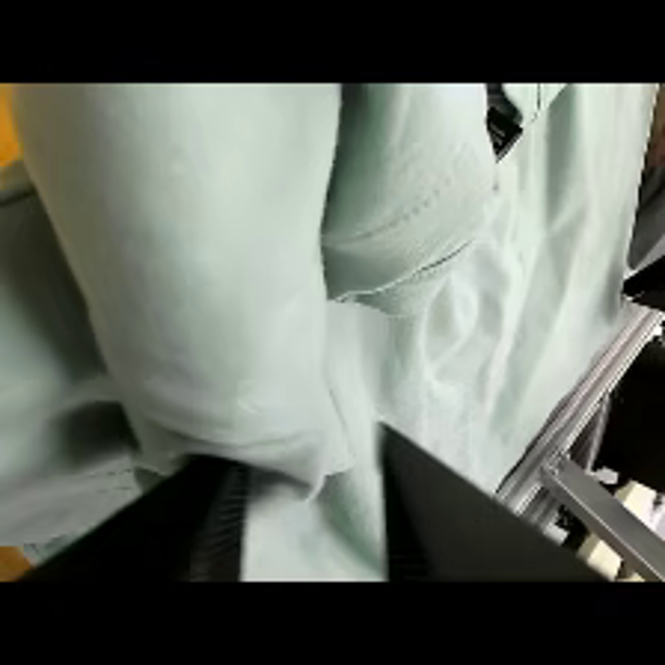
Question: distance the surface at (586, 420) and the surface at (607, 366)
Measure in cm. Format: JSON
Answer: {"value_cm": 6.8}

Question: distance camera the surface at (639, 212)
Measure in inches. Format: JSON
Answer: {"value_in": 24.8}

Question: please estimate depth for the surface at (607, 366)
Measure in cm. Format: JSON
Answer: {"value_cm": 67.4}

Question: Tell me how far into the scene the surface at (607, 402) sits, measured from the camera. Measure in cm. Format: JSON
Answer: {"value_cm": 67.5}

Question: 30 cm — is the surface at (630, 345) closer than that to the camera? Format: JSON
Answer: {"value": false}

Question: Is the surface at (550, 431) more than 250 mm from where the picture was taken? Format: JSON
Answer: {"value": true}

